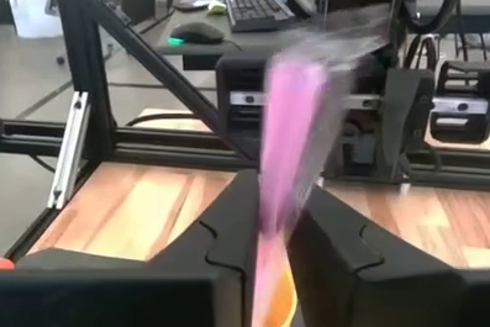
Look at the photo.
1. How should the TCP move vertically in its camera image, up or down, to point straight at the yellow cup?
down
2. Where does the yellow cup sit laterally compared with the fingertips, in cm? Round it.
2 centimetres right
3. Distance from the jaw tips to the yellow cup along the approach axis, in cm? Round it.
9 centimetres
